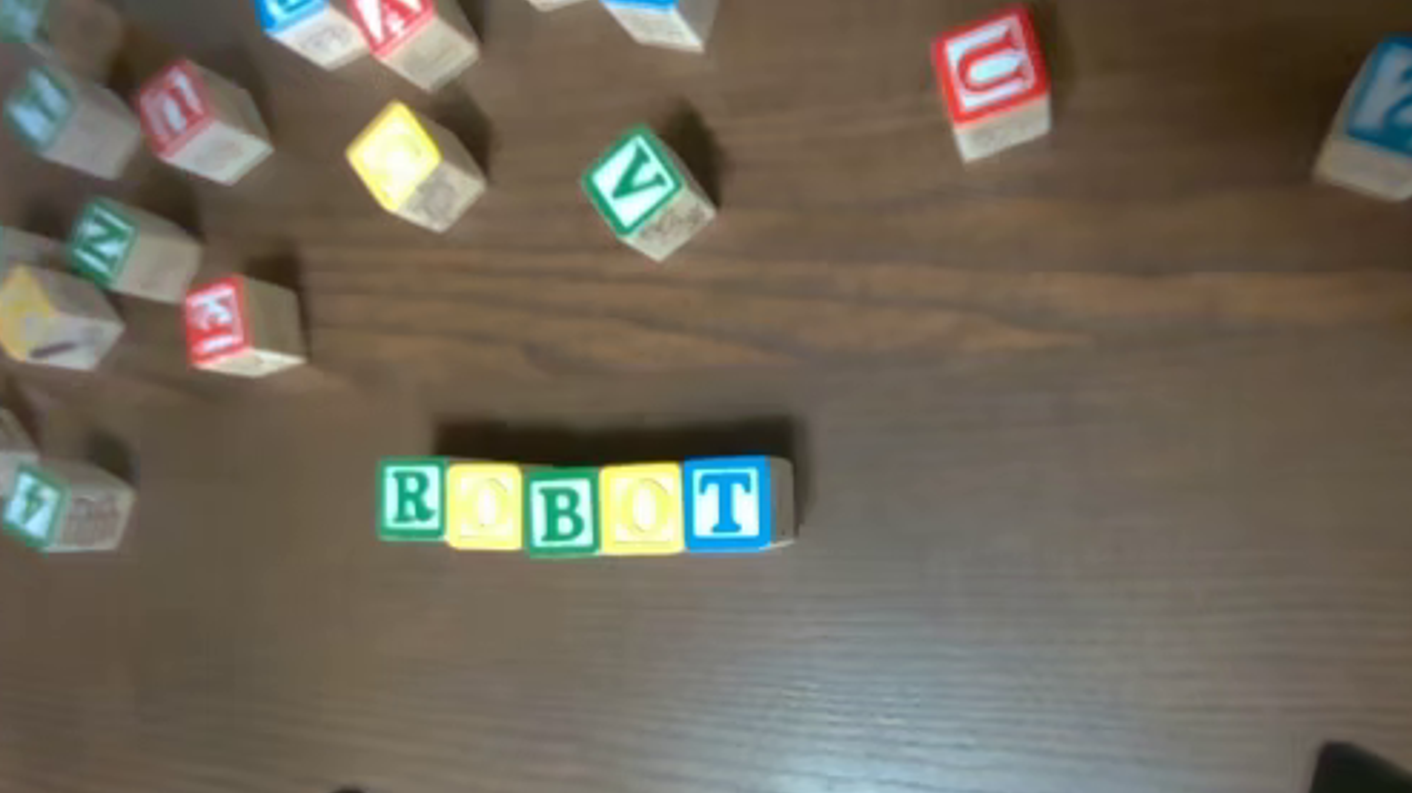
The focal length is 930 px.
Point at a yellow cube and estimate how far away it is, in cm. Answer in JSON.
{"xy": [479, 482], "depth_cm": 33.0}
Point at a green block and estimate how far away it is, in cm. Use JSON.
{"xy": [557, 488], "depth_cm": 32.2}
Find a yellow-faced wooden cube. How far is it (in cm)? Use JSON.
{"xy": [640, 488], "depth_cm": 31.4}
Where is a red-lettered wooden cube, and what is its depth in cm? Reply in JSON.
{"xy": [244, 342], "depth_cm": 35.7}
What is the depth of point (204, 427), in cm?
40.0
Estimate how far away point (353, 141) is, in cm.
37.9
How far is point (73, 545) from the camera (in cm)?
39.3
